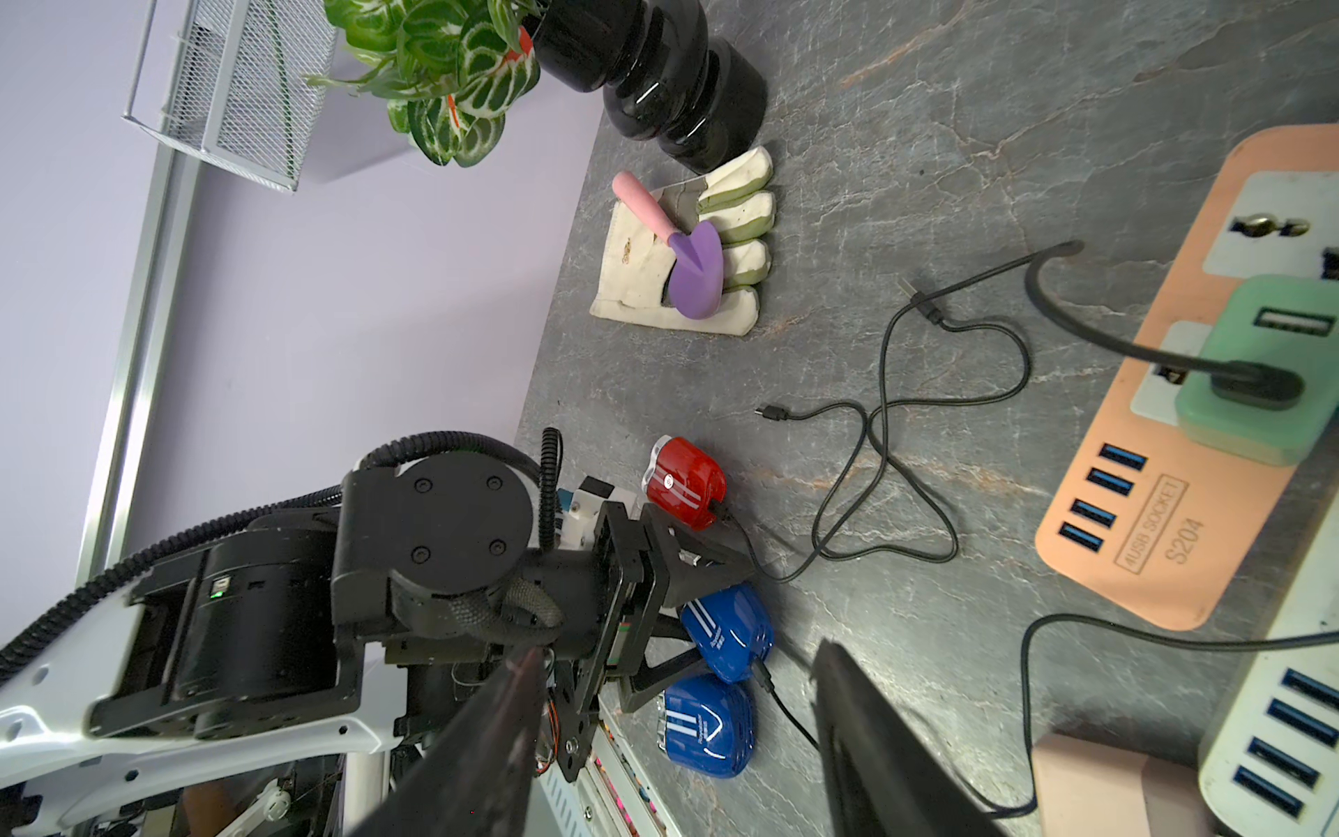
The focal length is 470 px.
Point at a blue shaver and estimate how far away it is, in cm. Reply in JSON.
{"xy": [729, 631], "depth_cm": 28.5}
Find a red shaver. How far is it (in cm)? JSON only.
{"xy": [683, 483], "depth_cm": 34.6}
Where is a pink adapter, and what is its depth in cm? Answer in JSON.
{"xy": [1086, 785], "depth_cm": 16.8}
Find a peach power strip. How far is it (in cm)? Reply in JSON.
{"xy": [1131, 552], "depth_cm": 16.6}
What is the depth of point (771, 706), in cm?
29.7
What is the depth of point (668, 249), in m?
0.446
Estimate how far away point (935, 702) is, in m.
0.230
